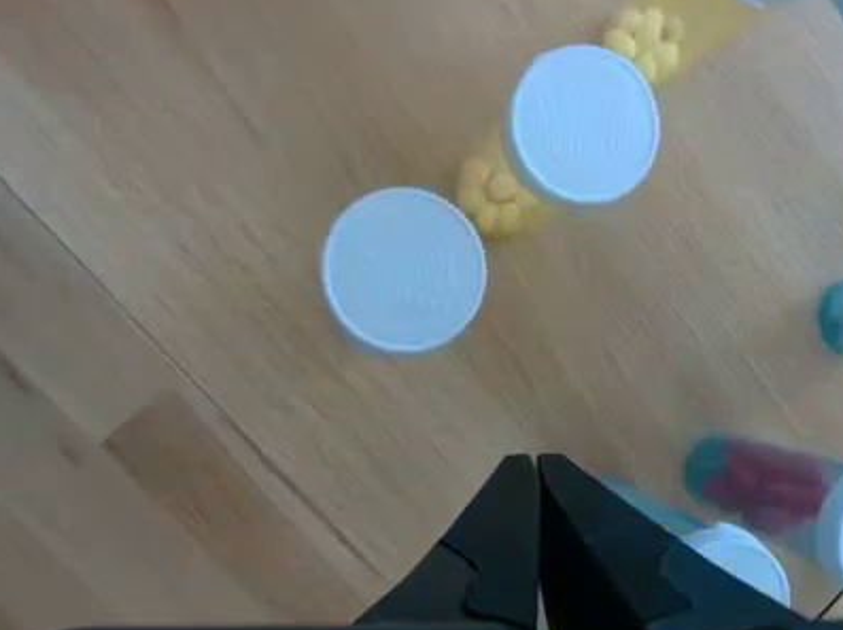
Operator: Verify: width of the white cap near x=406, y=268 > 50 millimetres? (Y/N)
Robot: N
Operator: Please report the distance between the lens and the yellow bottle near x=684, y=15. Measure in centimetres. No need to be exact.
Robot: Roughly 15 centimetres
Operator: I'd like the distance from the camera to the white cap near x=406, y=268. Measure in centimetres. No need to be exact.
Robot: Roughly 11 centimetres
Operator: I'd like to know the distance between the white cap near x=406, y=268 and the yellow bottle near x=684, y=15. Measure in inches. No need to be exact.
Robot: Roughly 4 inches
